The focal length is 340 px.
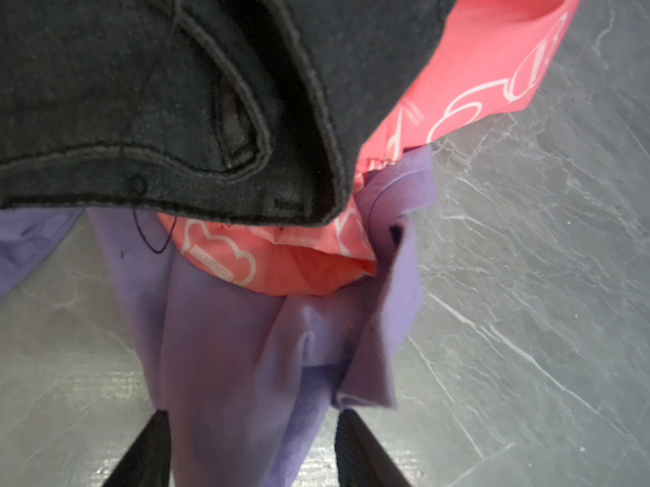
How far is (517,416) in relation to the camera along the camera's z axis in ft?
0.728

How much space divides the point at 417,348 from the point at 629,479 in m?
0.156

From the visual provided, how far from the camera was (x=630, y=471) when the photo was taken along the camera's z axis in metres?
0.247

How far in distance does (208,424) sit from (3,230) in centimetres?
11.4

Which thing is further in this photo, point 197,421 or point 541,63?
point 541,63

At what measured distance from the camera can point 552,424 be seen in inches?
9.06

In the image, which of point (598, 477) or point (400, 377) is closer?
point (400, 377)

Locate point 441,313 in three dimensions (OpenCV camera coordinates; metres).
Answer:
(0.062, 0.036, 0.209)

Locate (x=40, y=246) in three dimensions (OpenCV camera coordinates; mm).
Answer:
(-125, 1, 128)

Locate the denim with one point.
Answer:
(45,70)

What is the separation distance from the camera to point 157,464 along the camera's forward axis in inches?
2.76

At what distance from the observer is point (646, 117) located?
0.909ft

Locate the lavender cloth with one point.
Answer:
(229, 358)

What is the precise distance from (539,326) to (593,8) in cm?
20.6

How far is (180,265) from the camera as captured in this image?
0.395 feet

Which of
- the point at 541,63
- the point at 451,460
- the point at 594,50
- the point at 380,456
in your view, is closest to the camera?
the point at 380,456

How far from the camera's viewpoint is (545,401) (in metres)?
0.230

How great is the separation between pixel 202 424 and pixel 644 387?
0.912ft

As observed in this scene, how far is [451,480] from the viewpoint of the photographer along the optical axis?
0.669ft
